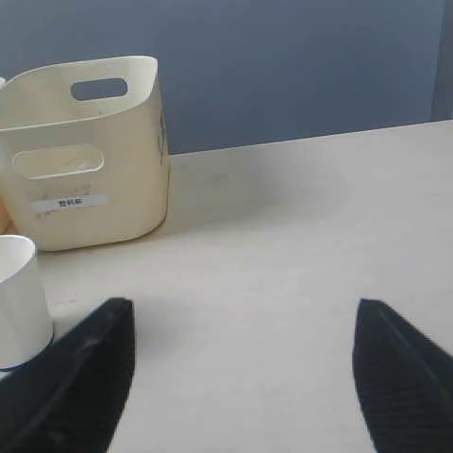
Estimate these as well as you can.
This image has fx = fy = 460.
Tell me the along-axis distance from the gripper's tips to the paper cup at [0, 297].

Moving straight along its axis, the tool tip reaches the level of the paper cup at [0, 297] after 7.1 inches.

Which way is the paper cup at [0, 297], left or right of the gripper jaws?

Measured against the claw, the paper cup at [0, 297] lies left.

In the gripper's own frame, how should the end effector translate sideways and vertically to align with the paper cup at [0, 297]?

The sideways and vertical offset from the gripper's axis to the paper cup at [0, 297] is 6.6 inches to the left and 3.9 inches down.

